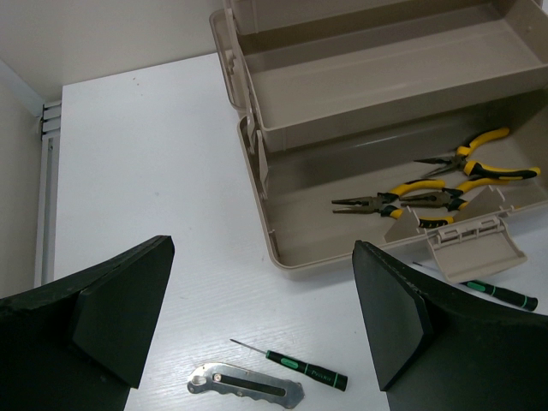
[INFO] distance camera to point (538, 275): 43 cm
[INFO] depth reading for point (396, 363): 10 cm
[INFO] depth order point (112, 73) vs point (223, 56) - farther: point (112, 73)
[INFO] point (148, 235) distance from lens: 48 cm
